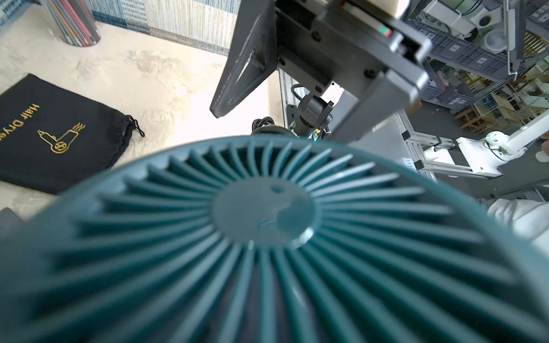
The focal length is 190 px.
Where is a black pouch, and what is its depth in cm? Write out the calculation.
Position in the image: (65, 137)
Opposite edges: (40, 190), (80, 95)
Size in the image = √((80 - 40)² + (190 - 95)²) = 103 px
Actual size ≈ 20.5 cm
Distance from the camera = focal length × actual size / size in the image = 190 × 20.5 / 103 = 37.8 cm
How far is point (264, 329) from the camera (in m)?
0.04
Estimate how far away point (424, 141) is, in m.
0.74
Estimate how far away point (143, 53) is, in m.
0.54
